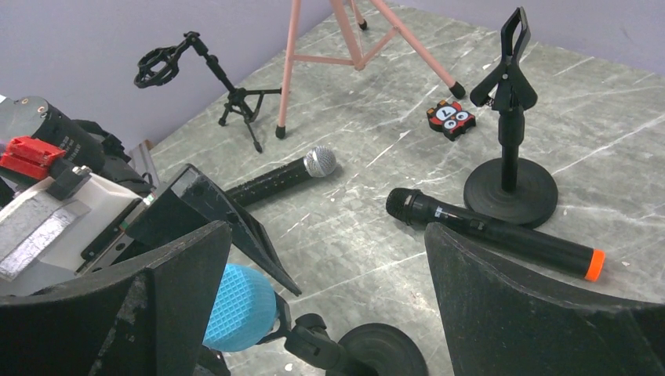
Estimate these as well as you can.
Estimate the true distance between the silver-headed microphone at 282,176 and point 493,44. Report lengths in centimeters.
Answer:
Approximately 45.4 cm.
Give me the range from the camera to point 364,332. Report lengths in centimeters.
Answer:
Approximately 39.3 cm.
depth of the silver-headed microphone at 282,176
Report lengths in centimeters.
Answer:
Approximately 56.7 cm.
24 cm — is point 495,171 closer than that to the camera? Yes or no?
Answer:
No.
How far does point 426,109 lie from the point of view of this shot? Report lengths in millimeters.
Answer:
Approximately 587 mm.
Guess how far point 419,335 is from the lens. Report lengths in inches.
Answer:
Approximately 15.2 in.
